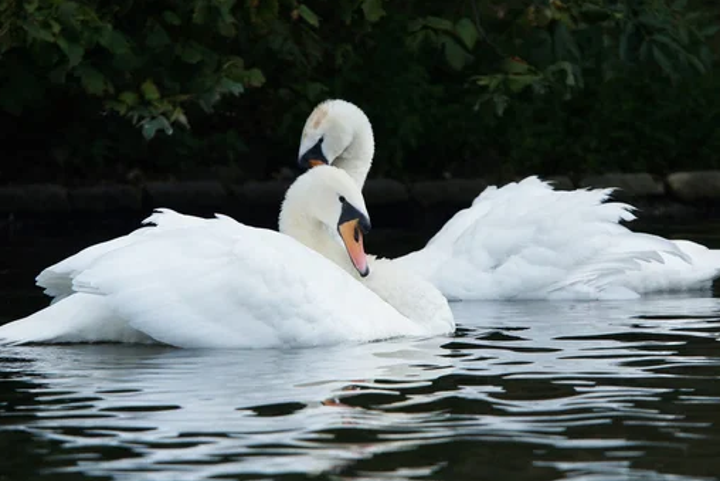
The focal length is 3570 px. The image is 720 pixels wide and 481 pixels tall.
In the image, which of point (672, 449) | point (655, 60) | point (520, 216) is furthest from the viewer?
point (655, 60)

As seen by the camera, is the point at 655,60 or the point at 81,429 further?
the point at 655,60

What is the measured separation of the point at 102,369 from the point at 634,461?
4.14 m

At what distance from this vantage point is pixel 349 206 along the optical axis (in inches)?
650

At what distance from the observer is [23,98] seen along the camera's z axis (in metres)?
26.7

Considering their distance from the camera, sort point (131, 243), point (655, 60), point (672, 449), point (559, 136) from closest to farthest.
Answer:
point (672, 449) < point (131, 243) < point (655, 60) < point (559, 136)

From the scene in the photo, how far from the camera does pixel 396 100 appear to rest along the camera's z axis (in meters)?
30.3

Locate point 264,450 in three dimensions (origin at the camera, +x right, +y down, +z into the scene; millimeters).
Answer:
(-278, 609, 10383)

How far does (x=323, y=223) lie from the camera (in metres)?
16.9

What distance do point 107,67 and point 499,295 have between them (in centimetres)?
630

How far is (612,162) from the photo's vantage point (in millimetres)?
31657

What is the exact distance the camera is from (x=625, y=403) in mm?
12158

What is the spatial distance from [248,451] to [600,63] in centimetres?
1868

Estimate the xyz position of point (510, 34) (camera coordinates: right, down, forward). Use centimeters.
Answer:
(116, -158, 2745)

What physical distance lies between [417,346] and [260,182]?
1458 centimetres

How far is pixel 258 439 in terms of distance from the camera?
10727 millimetres

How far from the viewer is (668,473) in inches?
389

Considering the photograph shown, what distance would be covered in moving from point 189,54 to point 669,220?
530 cm

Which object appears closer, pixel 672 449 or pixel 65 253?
pixel 672 449

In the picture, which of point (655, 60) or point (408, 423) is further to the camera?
point (655, 60)

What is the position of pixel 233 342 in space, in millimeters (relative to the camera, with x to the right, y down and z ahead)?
(-526, 424, 14836)

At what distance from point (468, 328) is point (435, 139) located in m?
14.2

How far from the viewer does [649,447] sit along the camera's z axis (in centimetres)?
1059
